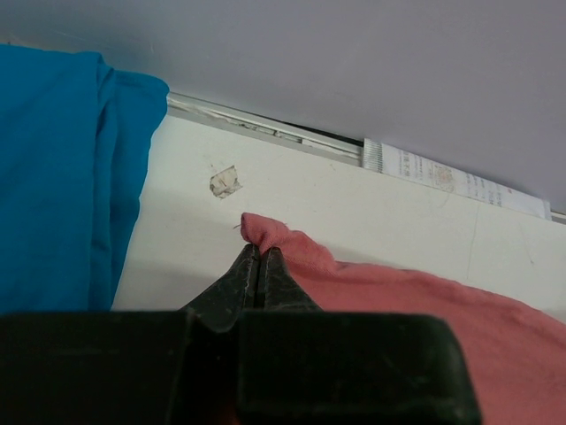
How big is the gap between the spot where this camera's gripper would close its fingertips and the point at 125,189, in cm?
13.3

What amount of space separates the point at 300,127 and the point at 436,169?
0.18m

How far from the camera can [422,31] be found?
0.840 feet

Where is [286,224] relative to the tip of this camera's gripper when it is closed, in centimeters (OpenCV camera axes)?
(1.4, -1.0, 14.5)

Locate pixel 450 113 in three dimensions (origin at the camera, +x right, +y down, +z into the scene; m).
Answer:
(0.174, -0.102, 0.343)

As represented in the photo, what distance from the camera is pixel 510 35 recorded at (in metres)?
0.26

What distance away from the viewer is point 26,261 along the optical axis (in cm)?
18.0

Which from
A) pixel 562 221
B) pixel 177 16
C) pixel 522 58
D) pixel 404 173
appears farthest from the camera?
pixel 562 221

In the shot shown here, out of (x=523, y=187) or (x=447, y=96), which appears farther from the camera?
(x=523, y=187)

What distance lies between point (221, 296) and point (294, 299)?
0.02 meters

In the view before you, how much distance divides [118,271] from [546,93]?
15.20 inches

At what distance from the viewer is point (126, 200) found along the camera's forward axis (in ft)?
0.77

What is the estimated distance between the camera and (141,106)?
0.26 meters

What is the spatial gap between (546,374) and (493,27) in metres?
0.32

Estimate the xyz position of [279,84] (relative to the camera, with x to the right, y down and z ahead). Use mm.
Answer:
(3, -118, 311)

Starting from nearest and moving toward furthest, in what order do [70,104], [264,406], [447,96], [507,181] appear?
[264,406] < [70,104] < [447,96] < [507,181]

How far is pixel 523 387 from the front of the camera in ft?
1.05

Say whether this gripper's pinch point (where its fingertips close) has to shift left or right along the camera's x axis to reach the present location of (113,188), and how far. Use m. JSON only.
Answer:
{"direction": "left", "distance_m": 0.101}

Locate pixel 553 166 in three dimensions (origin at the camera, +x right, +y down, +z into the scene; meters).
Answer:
(0.340, -0.060, 0.421)

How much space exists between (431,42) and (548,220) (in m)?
0.34

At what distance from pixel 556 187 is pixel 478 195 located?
0.13m

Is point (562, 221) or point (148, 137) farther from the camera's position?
point (562, 221)

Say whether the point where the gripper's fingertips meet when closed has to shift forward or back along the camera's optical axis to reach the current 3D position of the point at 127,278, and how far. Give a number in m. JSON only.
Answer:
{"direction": "forward", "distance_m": 0.081}

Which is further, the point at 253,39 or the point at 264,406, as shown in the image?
the point at 253,39

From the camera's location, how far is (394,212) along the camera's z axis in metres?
0.35

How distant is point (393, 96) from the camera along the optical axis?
1.059 ft

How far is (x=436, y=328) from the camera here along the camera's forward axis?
1.31 inches
